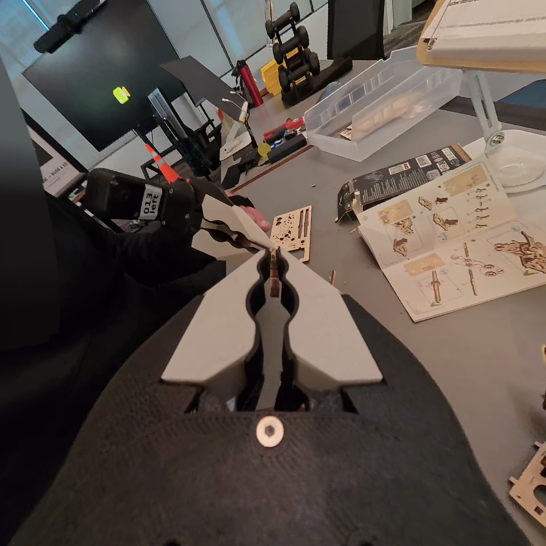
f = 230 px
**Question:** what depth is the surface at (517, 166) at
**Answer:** About 31.9 cm.

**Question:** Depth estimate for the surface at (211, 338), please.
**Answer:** About 7.6 cm.

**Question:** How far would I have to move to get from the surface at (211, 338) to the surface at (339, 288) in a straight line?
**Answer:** About 28.7 cm.

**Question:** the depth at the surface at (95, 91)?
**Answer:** About 283.6 cm.

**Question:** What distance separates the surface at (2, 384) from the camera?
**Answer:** About 17.0 cm.

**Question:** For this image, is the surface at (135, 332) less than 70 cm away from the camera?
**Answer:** Yes.

